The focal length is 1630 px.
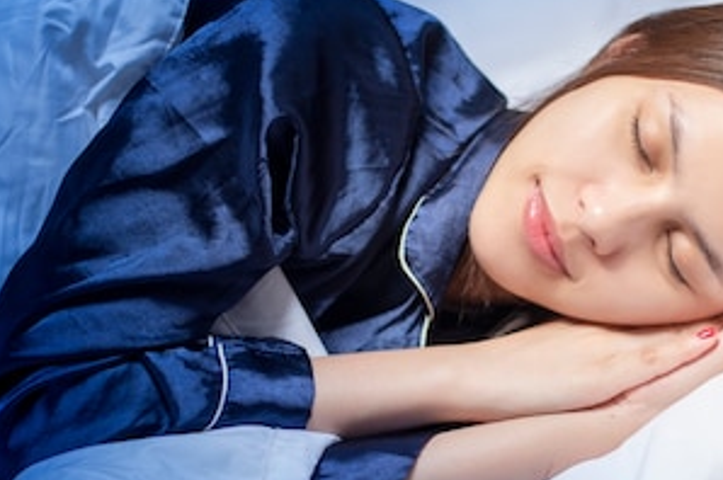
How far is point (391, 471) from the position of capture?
126 centimetres

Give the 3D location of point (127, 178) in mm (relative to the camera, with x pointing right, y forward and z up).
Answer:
(-189, 1346, 49)

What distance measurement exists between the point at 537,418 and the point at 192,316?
29 centimetres

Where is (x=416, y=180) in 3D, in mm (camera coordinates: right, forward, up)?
(49, 1480, 54)

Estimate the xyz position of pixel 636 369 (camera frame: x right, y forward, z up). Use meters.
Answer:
(0.22, 1.31, -0.10)

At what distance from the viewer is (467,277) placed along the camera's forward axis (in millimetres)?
1466

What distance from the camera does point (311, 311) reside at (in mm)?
1464

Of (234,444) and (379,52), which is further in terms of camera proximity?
(379,52)

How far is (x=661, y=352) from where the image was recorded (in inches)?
51.7

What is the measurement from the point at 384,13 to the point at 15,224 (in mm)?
386

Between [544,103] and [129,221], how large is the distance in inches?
15.7

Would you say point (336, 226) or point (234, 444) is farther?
point (336, 226)

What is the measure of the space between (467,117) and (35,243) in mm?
414

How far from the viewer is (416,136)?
1509 mm

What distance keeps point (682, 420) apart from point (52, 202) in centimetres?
60

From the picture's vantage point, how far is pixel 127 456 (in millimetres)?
1199

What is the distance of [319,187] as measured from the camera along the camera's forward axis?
4.72ft

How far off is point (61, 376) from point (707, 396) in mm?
494

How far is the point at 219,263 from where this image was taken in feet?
4.34

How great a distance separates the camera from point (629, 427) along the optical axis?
129 cm

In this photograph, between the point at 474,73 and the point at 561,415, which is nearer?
the point at 561,415
